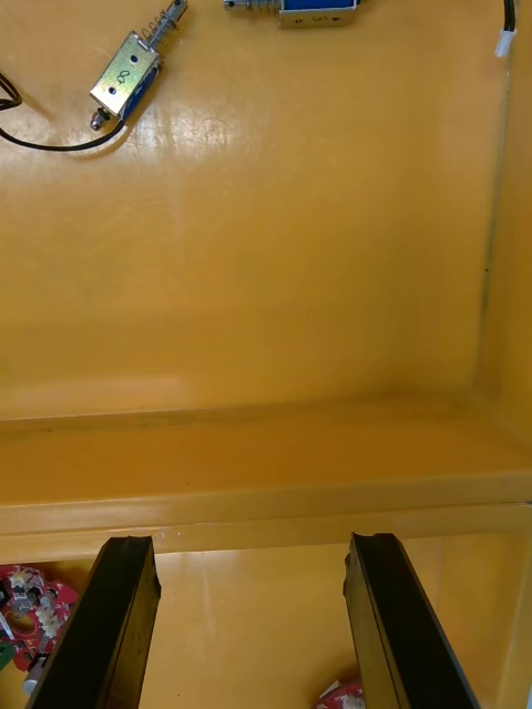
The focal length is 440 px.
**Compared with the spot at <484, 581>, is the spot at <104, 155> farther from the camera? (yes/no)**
No

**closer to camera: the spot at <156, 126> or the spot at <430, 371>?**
The spot at <156, 126>

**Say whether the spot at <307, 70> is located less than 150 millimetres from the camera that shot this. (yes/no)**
No

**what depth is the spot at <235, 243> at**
208 millimetres

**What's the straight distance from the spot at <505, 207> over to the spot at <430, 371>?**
87 millimetres

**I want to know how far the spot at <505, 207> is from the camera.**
202 millimetres

